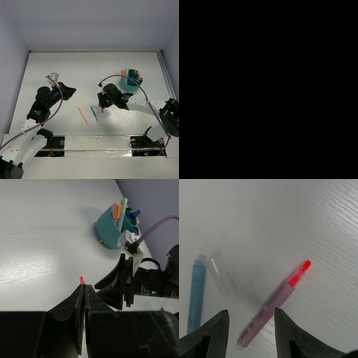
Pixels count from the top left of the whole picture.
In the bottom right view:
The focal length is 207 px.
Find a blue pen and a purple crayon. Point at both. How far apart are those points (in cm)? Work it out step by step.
Blue pen: pixel (196, 297), depth ≈ 20.0 cm
Purple crayon: pixel (270, 306), depth ≈ 18.8 cm
Gap across the image ≈ 7.2 cm
Depth gap = 20.0 − 18.8 = 1.2 cm
Straight-line distance = √(gap across the image² + depth gap²) = √(7.2² + 1.2²) = 7.3 cm
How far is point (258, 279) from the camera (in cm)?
18.7
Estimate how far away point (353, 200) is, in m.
0.16
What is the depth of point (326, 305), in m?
0.18
